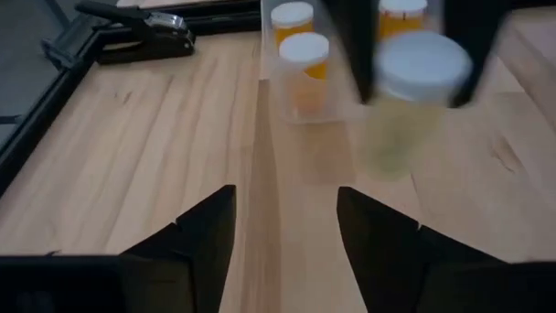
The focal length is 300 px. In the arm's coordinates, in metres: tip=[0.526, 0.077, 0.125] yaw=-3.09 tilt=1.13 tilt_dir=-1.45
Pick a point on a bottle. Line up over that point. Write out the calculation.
Bottle: at (422, 62)
Spot straight below the gripper: (305, 306)
Gap right in the picture ≈ 0.043 m
Gap up in the picture ≈ 0.017 m
Picture right, in the arm's axes = (cos(yaw), sin(yaw)) = (cos(-3.09), sin(-3.09)) = (-0.999, -0.052)
Picture up, in the arm's axes = (-sin(yaw), cos(yaw)) = (0.052, -0.999)
Move = gap right · picture right + gap up · picture up = 0.043 · (-0.999, -0.052) + 0.017 · (0.052, -0.999) = (-0.042, -0.019) m
New position = tip + move = (0.526, 0.077) + (-0.042, -0.019) = (0.484, 0.058) m
Length of the move = √((-0.042)² + (-0.019)²) = 0.046 m
Lined up before the move (within 0.02 m)? 0.046 ≥ 0.02, so no
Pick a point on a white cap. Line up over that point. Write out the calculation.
White cap: at (293, 14)
Spot straight below the gripper: (305, 306)
Gap right in the picture ≈ 0.013 m, ignoring height (the point only appears left of the landing spot because of the viewpoint)
Gap up in the picture ≈ 0.251 m
Picture right, in the arm's axes = (cos(yaw), sin(yaw)) = (cos(-3.09), sin(-3.09)) = (-0.999, -0.052)
Picture up, in the arm's axes = (-sin(yaw), cos(yaw)) = (0.052, -0.999)
Move = gap right · picture right + gap up · picture up = 0.013 · (-0.999, -0.052) + 0.251 · (0.052, -0.999) = (0.000, -0.251) m
New position = tip + move = (0.526, 0.077) + (0.000, -0.251) = (0.526, -0.174) m
Length of the move = √(0.000² + (-0.251)²) = 0.251 m
Lined up before the move (within 0.02 m)? 0.251 ≥ 0.02, so no
